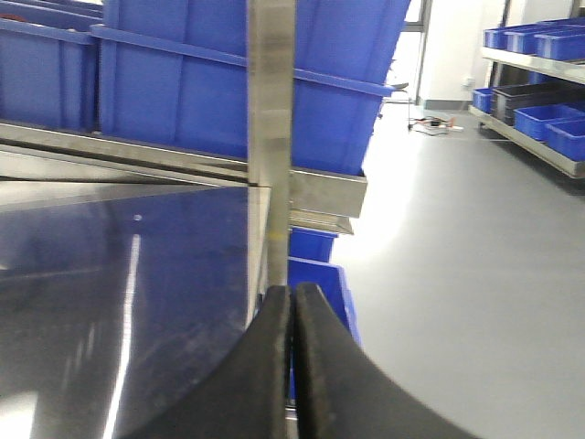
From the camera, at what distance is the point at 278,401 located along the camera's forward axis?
0.067 meters

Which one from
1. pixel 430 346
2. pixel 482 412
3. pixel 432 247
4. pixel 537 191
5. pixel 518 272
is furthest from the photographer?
pixel 537 191

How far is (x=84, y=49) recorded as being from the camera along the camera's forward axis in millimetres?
711

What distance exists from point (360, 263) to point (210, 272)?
1.711 m

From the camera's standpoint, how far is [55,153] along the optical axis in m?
0.708

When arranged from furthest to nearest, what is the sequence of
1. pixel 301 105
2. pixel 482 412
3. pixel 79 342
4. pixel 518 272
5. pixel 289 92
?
pixel 518 272 > pixel 482 412 > pixel 301 105 > pixel 289 92 > pixel 79 342

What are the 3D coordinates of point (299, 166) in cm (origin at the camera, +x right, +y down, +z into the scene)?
(2.0, -6.5, 78.3)

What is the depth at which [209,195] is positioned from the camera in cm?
65.7

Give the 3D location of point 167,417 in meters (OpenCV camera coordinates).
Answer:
(-0.016, 0.029, 0.062)

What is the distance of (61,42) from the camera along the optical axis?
69.9cm

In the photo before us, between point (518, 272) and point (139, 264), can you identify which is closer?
point (139, 264)

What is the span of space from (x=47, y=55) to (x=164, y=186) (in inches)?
10.80

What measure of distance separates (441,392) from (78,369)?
1.314 meters

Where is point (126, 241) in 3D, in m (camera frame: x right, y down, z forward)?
(-0.181, 0.043, 0.512)

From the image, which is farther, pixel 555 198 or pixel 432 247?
pixel 555 198

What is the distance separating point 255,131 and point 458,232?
2028 millimetres

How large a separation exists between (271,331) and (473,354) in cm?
167.1

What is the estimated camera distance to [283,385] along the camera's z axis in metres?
0.075

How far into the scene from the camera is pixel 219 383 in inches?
2.85

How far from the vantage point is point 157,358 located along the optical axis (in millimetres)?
342

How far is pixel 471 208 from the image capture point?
2751 mm

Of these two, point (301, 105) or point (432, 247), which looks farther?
point (432, 247)

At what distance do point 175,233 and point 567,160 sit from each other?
309.6cm
